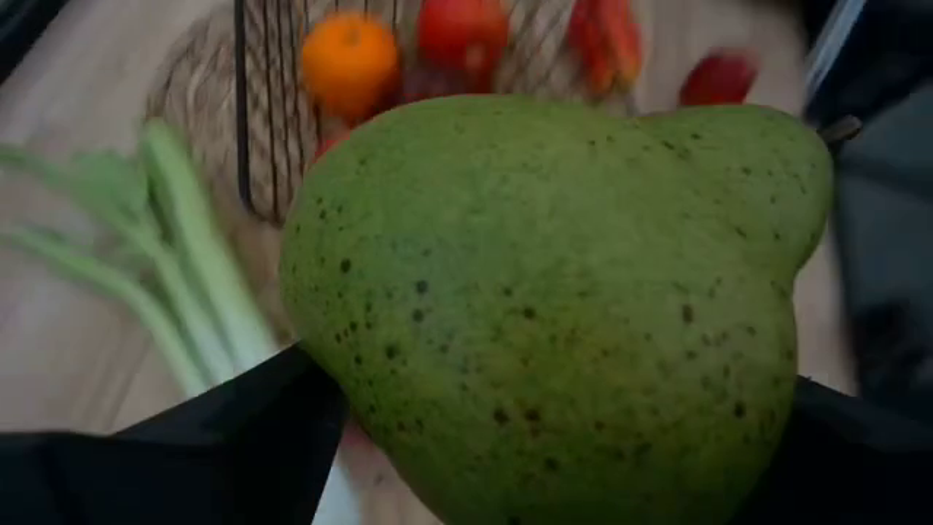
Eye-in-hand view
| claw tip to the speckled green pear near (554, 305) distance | 5.1 cm |
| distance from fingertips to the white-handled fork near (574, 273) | not found |
